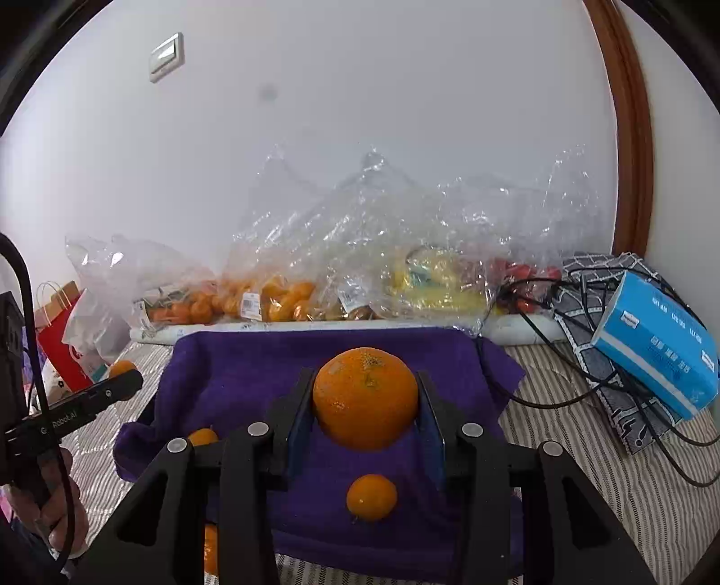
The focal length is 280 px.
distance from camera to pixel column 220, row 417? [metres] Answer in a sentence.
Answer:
Pixel column 220, row 417 appears at a camera distance of 0.241 m.
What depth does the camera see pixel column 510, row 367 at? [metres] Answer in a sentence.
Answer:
The range from the camera to pixel column 510, row 367 is 0.221 m.
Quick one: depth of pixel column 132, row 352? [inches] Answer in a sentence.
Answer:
From where the picture was taken, pixel column 132, row 352 is about 14.7 in away.
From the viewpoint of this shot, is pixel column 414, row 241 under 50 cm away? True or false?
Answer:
true
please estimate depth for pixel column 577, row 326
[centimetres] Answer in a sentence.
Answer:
Pixel column 577, row 326 lies at roughly 22.7 cm from the camera.
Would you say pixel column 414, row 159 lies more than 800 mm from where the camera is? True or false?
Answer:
false
